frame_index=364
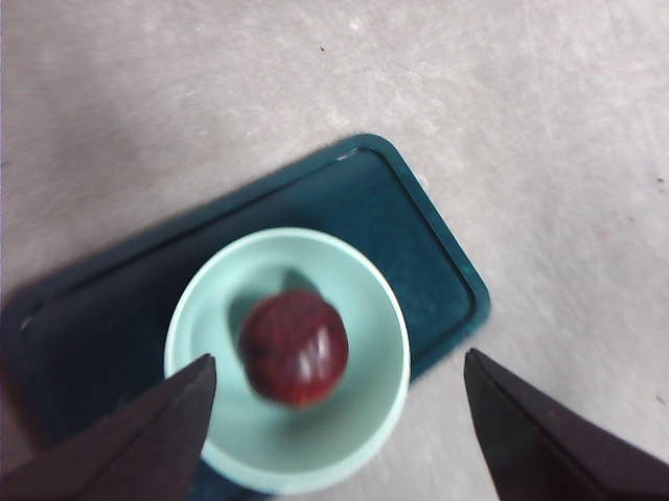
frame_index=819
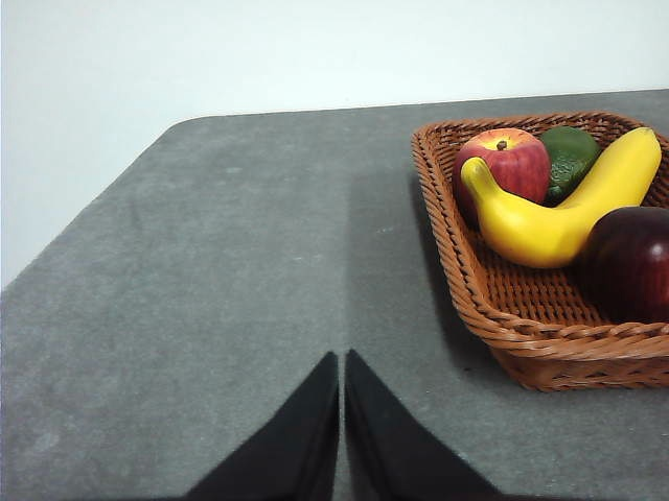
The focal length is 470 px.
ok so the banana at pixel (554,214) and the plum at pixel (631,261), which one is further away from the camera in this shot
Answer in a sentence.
The banana is deeper.
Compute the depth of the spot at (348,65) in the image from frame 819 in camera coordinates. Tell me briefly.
Somewhere near 670 millimeters.
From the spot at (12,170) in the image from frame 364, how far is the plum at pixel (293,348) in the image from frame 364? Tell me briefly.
Straight line: 192 millimeters.
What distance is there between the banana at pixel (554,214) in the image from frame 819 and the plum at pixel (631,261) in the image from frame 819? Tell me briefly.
Around 60 millimeters, point to point.
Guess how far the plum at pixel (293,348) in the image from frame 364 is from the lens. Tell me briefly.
Depth: 237 millimeters.
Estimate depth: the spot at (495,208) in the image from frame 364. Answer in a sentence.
That's 368 millimeters.
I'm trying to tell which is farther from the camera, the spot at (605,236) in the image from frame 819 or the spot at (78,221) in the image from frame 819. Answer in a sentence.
The spot at (78,221) in the image from frame 819 is the more distant one.
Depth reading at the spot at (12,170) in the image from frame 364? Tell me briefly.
271 millimeters.
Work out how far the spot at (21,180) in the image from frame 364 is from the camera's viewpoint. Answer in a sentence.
I'd estimate 271 millimeters.
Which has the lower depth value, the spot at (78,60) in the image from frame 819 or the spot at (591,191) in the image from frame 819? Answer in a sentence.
That's the spot at (591,191) in the image from frame 819.
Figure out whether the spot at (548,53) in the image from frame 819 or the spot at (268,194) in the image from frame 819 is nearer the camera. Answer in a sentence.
The nearer one is the spot at (268,194) in the image from frame 819.
